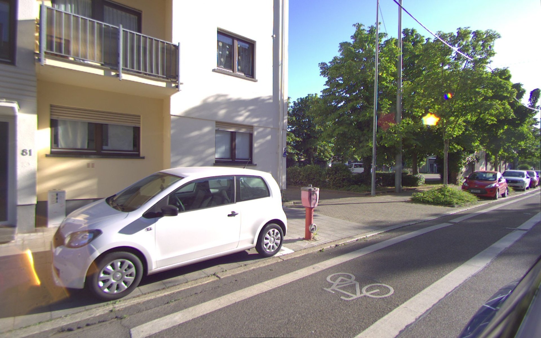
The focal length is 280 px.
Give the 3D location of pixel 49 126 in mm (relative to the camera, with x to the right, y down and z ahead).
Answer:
(-4949, -873, 6363)

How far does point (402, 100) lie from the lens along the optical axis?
1532 cm

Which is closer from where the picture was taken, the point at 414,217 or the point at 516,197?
the point at 414,217

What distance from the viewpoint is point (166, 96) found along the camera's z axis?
307 inches

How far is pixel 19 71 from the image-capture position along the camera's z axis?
220 inches

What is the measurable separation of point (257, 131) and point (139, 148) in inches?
146

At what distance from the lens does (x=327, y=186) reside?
1588cm

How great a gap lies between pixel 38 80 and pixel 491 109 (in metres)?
16.4

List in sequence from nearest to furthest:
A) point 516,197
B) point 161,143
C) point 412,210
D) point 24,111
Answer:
point 24,111 → point 161,143 → point 412,210 → point 516,197

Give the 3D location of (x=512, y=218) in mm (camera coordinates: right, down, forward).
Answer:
(7499, 1545, 8558)

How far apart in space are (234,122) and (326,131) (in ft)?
24.1

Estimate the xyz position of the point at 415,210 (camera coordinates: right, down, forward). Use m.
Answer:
(5.36, 1.54, 10.07)

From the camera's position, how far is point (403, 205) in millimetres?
10904

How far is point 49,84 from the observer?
6.37m

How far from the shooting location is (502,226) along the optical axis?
732 cm

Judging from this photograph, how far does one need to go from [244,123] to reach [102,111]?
402 centimetres

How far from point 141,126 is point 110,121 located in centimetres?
76

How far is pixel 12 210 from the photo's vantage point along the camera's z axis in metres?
5.71

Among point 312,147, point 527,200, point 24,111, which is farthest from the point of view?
point 312,147

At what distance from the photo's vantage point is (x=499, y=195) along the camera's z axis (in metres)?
16.6

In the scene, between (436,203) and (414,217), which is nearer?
(414,217)

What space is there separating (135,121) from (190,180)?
4617mm

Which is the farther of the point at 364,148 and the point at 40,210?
the point at 364,148
